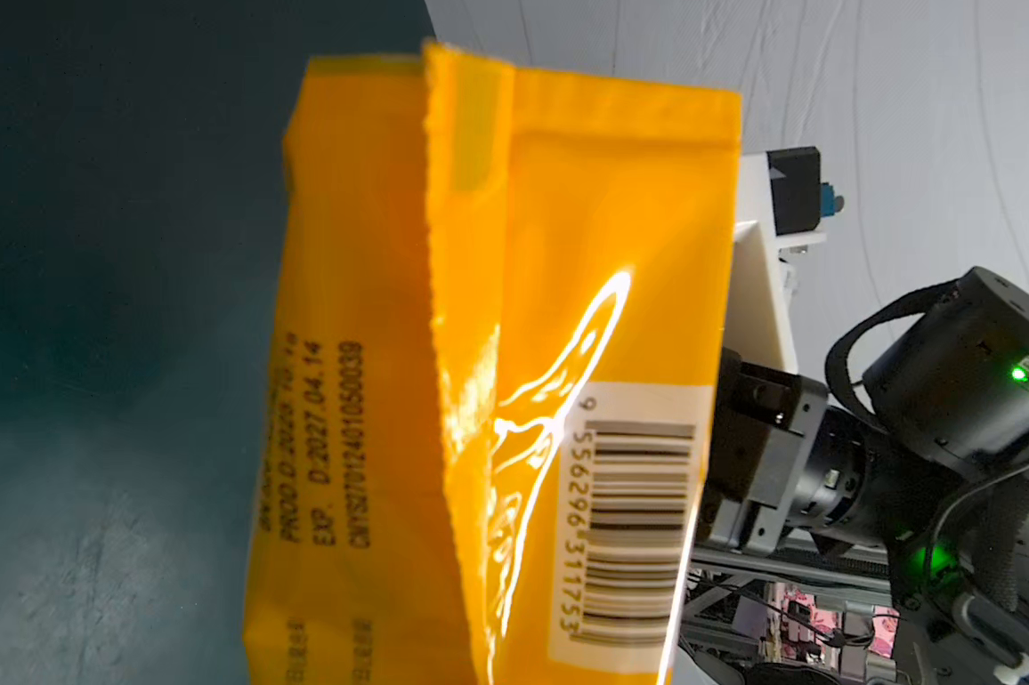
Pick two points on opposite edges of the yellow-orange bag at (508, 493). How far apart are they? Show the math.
True size ≈ 6.3 cm
Edges: (262, 472), (694, 510)
Size in pixels = √((694 − 262)² + (510 − 472)²) = 434 px
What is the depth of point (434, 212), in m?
0.069
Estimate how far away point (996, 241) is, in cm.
42.9
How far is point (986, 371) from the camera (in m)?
0.228
